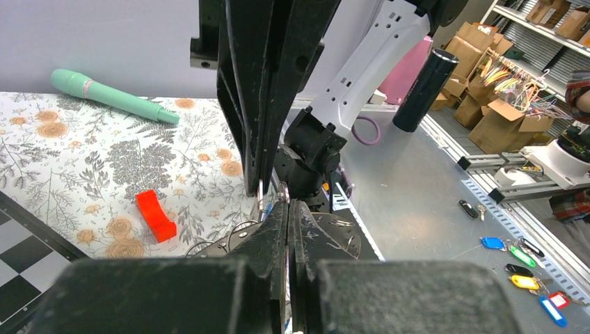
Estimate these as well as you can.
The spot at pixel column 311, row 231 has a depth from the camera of 10cm.
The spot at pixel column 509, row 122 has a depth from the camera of 249cm.
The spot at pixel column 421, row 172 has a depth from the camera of 70cm.
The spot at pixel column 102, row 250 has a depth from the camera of 38cm.
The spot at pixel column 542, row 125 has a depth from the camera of 262cm.
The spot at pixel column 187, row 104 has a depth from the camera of 65cm.
